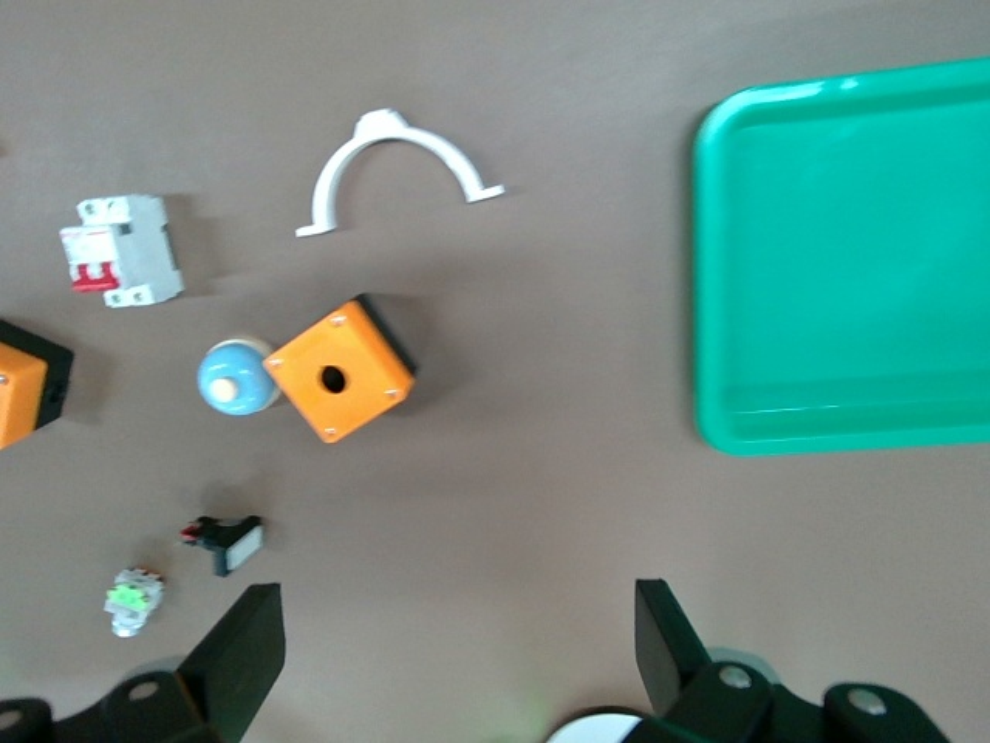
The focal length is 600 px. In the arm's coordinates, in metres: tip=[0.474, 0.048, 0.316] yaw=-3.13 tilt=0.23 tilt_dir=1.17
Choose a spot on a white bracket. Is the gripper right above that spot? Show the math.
White bracket: pixel (382, 124)
Where the gripper would land: (518, 317)
Error right in the picture ≈ -0.094 m
Error up in the picture ≈ 0.141 m
Picture right, in the arm's axes = (cos(yaw), sin(yaw)) = (cos(-3.13), sin(-3.13)) = (-1.000, -0.012)
Picture up, in the arm's axes = (-sin(yaw), cos(yaw)) = (0.012, -1.000)
Move = error right × picture right + error up × picture up = -0.094 × (-1.000, -0.012) + 0.141 × (0.012, -1.000) = (0.096, -0.140) m
New position = tip + move = (0.474, 0.048) + (0.096, -0.140) = (0.570, -0.092) m
Distance to move = √(0.096² + (-0.140)²) = 0.170 m
Lined up (within 0.02 m)? 0.170 ≥ 0.02, so no
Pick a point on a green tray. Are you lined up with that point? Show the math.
Green tray: pixel (843, 186)
Where the gripper would land: (518, 317)
Error right in the picture ≈ 0.231 m
Error up in the picture ≈ 0.097 m
Picture right, in the arm's axes = (cos(yaw), sin(yaw)) = (cos(-3.13), sin(-3.13)) = (-1.000, -0.012)
Picture up, in the arm's axes = (-sin(yaw), cos(yaw)) = (0.012, -1.000)
Move = error right × picture right + error up × picture up = 0.231 × (-1.000, -0.012) + 0.097 × (0.012, -1.000) = (-0.230, -0.100) m
New position = tip + move = (0.474, 0.048) + (-0.230, -0.100) = (0.244, -0.052) m
Distance to move = √((-0.230)² + (-0.100)²) = 0.251 m
Lined up (within 0.02 m)? 0.251 ≥ 0.02, so no
